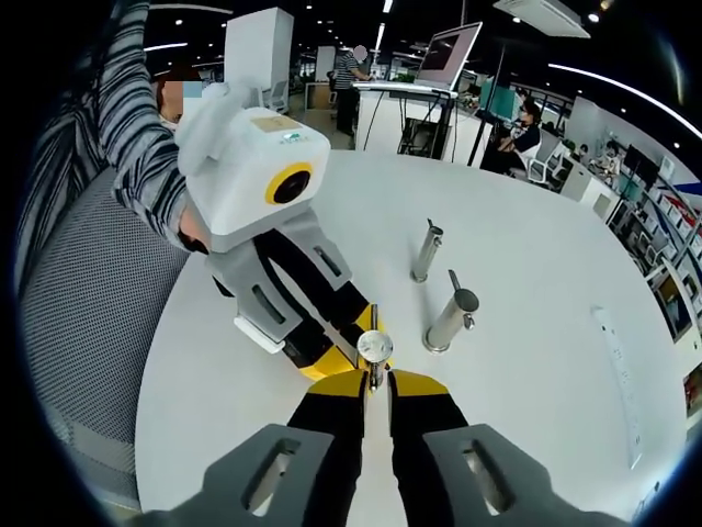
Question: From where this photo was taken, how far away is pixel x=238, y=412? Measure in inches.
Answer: 5.1 inches

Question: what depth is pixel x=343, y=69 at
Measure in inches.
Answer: 95.4 inches

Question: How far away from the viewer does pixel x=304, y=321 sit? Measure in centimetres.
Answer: 12.8 centimetres

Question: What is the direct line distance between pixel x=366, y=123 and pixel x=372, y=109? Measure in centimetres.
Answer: 14.6 centimetres

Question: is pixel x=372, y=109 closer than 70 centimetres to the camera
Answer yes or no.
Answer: no

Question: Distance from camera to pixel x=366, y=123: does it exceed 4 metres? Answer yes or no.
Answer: no

